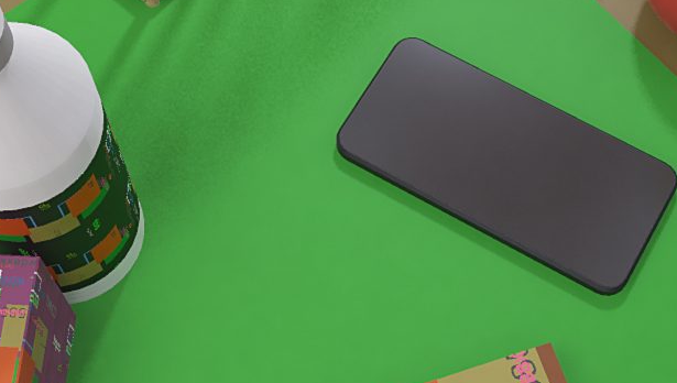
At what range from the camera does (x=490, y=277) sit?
1.864ft

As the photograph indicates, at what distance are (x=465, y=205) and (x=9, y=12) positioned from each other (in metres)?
0.242

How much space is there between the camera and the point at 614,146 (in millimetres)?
585

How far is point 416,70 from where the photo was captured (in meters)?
0.602

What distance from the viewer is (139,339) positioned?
55.8cm

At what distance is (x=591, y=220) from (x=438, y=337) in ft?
0.287

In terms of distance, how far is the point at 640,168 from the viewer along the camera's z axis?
1.904ft

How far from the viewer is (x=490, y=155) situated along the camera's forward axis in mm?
584

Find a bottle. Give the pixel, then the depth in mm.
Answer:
(22,143), 445 mm

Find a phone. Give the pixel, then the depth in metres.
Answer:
[509,164], 0.582 metres

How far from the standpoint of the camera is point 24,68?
0.438 metres

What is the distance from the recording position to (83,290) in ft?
1.817

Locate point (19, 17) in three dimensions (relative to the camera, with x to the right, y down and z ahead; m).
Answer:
(-0.155, -0.085, 0.625)

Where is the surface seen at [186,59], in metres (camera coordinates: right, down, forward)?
(-0.073, -0.063, 0.615)

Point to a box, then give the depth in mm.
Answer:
(8,359), 478 mm
